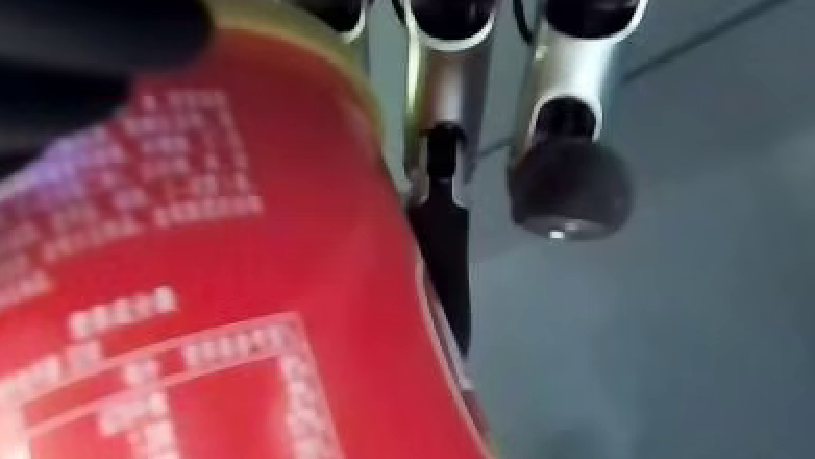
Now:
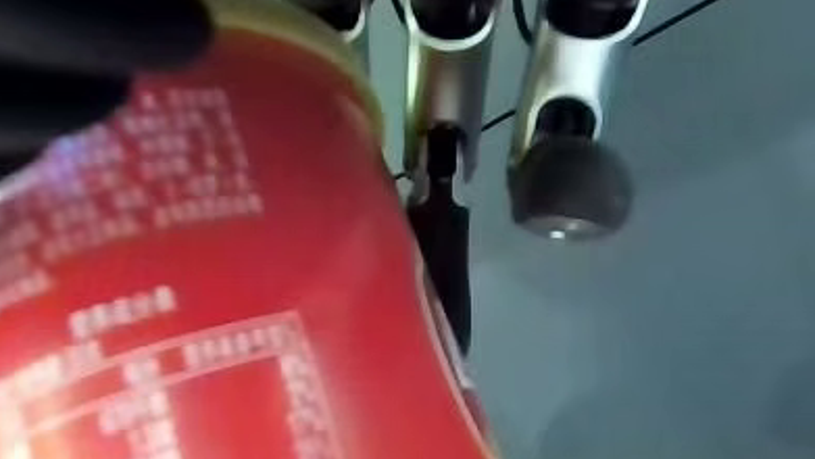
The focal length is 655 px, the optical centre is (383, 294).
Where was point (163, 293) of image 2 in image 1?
moved
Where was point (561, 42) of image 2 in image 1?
on the gripper
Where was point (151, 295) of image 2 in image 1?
moved
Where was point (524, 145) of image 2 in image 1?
on the gripper
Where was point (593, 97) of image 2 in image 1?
on the gripper
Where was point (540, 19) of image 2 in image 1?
on the gripper
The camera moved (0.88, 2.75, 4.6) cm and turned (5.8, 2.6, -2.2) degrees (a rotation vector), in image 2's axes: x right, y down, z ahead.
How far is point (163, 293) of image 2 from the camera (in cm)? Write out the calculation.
Same point in image 1: it moved, so can't triangulate
Estimated depth ≈ 6.8 cm
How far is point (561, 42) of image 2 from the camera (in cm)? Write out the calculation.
Same point in image 1: it moves with the camera, so can't triangulate
Estimated depth ≈ 10.7 cm
